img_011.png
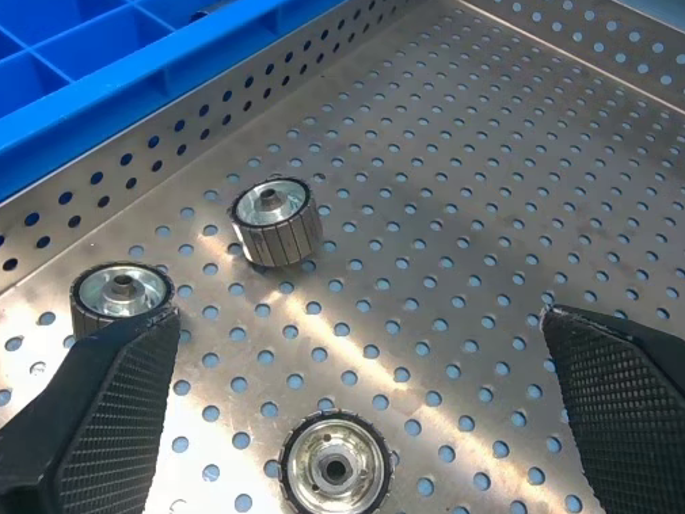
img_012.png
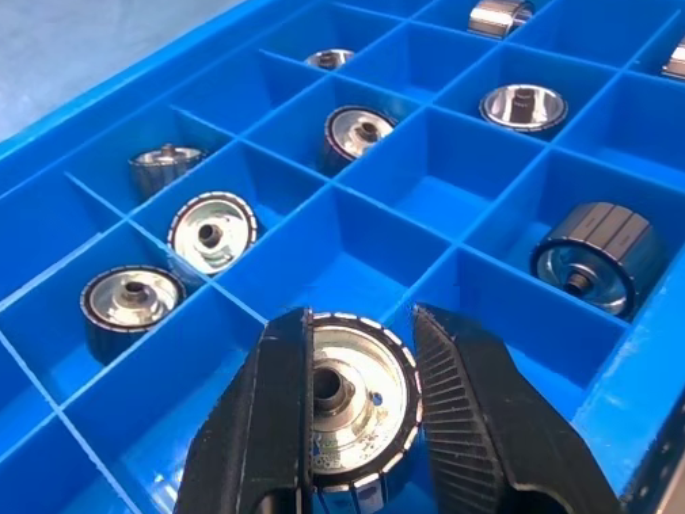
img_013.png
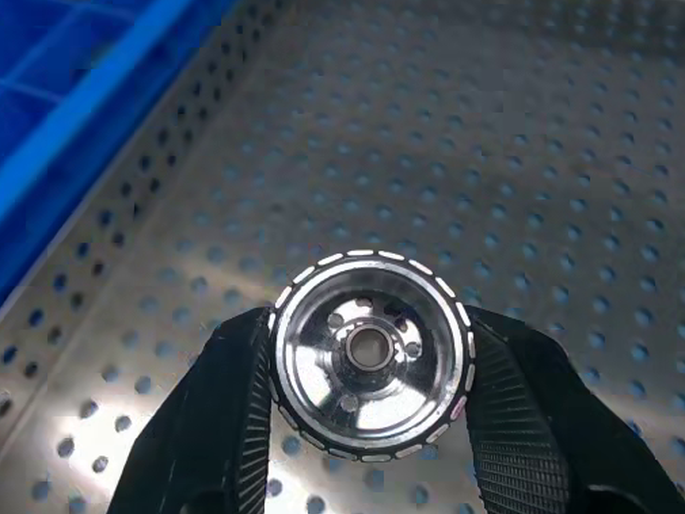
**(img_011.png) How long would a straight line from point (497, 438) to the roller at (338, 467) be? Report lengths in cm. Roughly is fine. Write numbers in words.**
Eight centimetres

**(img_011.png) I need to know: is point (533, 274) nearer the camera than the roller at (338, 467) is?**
No

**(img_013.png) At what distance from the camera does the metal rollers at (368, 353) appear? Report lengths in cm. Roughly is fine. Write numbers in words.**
Nine centimetres

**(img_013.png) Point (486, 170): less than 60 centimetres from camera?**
Yes

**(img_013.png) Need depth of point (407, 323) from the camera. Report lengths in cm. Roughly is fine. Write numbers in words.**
Nine centimetres

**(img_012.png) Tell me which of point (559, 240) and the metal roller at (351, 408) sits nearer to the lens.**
The metal roller at (351, 408)

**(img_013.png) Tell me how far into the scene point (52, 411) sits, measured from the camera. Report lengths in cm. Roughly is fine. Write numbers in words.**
Twenty centimetres

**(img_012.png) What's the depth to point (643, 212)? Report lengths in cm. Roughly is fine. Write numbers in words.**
Eighteen centimetres

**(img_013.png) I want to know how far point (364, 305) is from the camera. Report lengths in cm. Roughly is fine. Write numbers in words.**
Ten centimetres

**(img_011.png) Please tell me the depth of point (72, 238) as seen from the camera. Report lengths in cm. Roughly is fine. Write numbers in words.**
Twenty-five centimetres

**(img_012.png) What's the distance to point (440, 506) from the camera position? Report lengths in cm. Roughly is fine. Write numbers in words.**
Eight centimetres

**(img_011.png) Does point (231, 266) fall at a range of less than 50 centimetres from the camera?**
Yes

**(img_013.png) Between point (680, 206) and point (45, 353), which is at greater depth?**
Point (680, 206)

